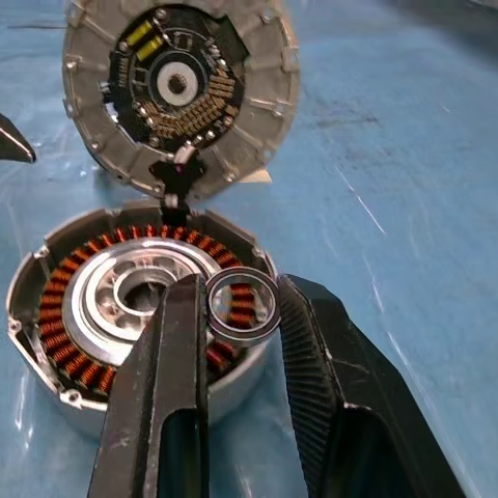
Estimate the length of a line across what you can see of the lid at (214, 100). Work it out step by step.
True span ≈ 9.5 cm
Edge pixels: (64, 100), (296, 100)
Span in pixels = 296 - 64 = 232 px
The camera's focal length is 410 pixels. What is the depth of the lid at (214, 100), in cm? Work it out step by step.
Depth = focal length × true span / span in pixels = 410 × 9.5 / 232 = 16.8 cm
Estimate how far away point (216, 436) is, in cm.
14.5
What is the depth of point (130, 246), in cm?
16.5
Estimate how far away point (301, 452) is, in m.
0.079
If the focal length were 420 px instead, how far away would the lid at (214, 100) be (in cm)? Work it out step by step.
Depth = focal length × true span / span in pixels = 420 × 9.5 / 232 = 17.2 cm
